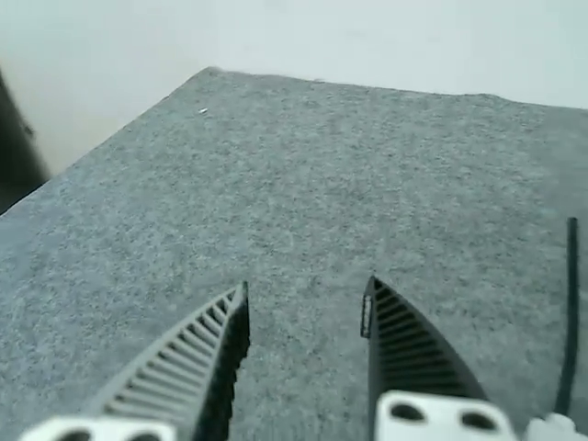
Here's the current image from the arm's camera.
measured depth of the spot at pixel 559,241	281 millimetres
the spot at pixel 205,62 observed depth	575 millimetres
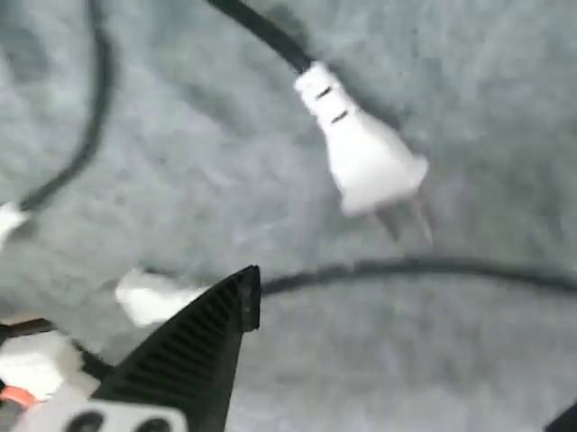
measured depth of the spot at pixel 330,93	115 millimetres
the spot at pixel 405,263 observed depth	146 millimetres
